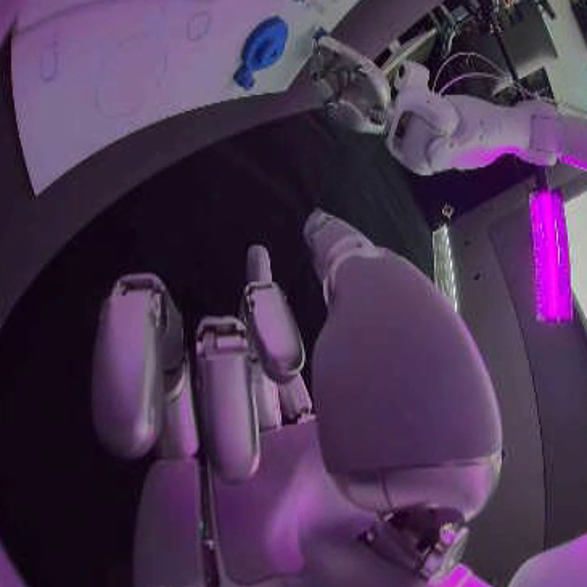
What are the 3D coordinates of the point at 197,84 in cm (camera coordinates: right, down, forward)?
(-10.6, -17.5, 18.0)

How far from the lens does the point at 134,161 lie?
0.203 m

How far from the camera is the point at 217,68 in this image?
18.2 cm

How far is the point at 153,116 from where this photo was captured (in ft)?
0.552

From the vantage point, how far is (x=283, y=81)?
1.024 ft

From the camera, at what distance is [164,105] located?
16.9 cm

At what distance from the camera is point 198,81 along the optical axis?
6.99 inches

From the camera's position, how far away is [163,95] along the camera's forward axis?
0.513 feet

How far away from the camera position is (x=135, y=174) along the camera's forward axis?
222 millimetres

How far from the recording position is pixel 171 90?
0.523 feet
